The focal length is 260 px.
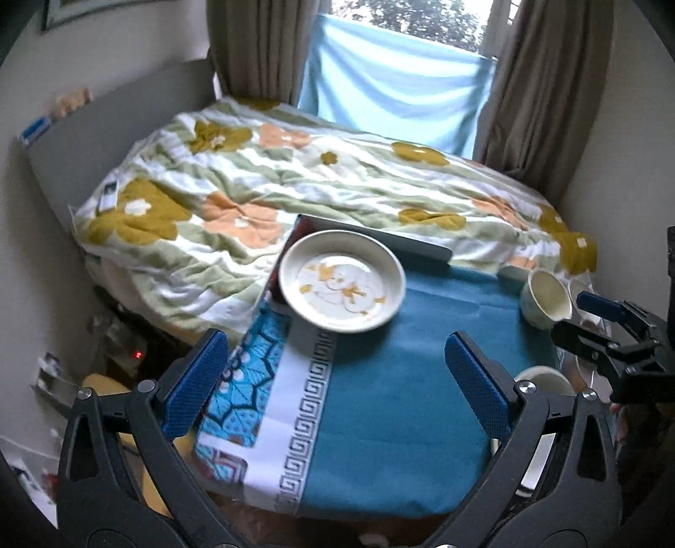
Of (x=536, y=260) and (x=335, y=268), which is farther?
(x=536, y=260)

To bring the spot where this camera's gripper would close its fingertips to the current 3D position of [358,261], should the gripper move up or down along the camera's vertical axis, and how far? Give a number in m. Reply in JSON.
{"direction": "up", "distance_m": 0.028}

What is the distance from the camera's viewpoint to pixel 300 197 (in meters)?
0.81

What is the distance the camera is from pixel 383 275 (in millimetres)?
391

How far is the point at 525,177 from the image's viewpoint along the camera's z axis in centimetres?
117.2

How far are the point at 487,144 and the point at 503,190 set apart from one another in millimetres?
433

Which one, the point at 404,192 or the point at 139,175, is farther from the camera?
the point at 404,192

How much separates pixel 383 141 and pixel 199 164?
2.682ft

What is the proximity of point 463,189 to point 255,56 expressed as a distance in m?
1.22

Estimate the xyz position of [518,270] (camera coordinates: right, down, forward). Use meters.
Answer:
(0.337, 0.024, 0.401)

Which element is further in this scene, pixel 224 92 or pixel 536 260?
pixel 224 92

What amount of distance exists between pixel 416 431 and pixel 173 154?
1.01m

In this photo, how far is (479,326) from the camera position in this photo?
0.35 meters

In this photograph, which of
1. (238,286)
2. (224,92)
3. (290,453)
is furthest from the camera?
(224,92)

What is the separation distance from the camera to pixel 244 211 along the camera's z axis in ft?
2.48

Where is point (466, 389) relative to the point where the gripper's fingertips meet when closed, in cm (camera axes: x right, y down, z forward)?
(5.0, 1.6, -4.8)

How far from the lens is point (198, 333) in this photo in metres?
0.49

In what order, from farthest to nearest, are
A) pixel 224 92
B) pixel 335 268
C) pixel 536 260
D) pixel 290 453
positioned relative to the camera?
1. pixel 224 92
2. pixel 536 260
3. pixel 335 268
4. pixel 290 453

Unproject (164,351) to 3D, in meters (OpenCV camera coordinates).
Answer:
(-0.683, 0.372, 0.807)

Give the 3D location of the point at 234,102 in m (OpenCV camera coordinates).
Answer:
(-0.531, -0.793, 1.084)

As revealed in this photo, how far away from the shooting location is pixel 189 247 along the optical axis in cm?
56.0

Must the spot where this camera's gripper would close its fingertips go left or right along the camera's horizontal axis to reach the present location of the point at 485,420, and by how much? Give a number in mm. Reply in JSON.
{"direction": "right", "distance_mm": 50}

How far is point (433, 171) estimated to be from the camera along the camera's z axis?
99.0 centimetres

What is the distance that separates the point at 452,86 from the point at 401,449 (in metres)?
1.57

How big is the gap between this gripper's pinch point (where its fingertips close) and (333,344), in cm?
20.4

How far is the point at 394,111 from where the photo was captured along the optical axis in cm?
128.9

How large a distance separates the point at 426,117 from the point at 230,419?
5.141 ft
